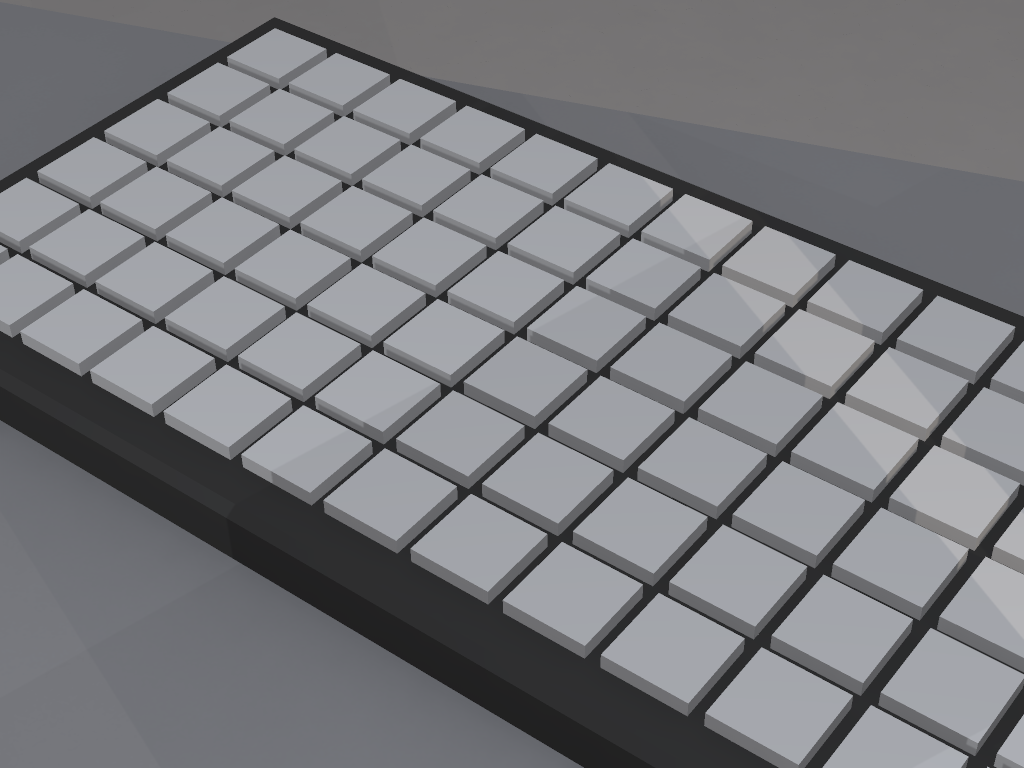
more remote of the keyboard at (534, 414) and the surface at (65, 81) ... The surface at (65, 81)
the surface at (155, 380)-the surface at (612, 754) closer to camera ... The surface at (612, 754)
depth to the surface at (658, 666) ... 28.0 cm
